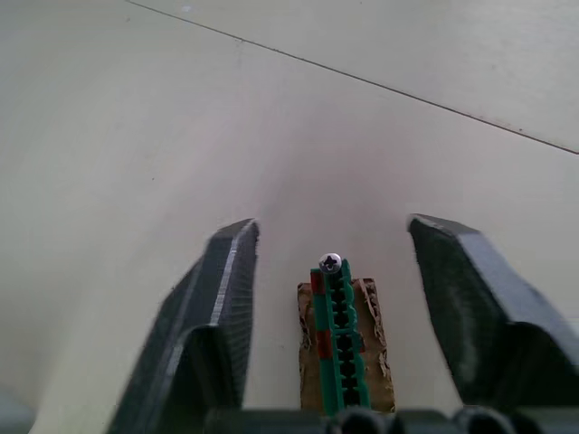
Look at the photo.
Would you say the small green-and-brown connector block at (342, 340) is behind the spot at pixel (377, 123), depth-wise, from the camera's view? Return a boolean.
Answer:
False
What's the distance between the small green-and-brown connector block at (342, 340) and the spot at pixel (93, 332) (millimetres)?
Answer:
81 mm
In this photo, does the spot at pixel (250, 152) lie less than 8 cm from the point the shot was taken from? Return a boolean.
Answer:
False
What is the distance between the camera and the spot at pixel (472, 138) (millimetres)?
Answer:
134 mm
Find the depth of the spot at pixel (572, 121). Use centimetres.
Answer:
13.2 cm
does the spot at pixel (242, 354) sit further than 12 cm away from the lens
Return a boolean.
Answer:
False
